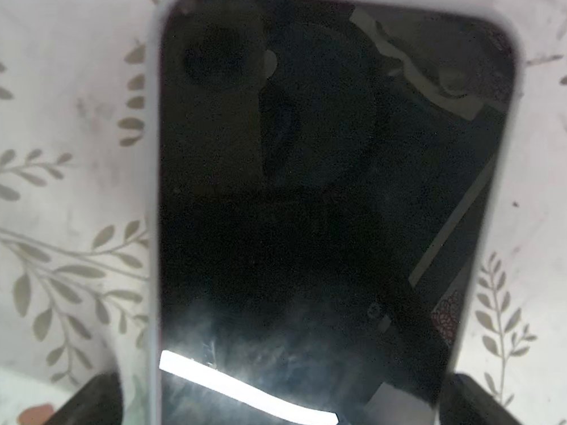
Reaching the pale blue case @ (328, 193) means the fingers travel 1 centimeter to the right, 5 centimeters up and 1 centimeter forward.
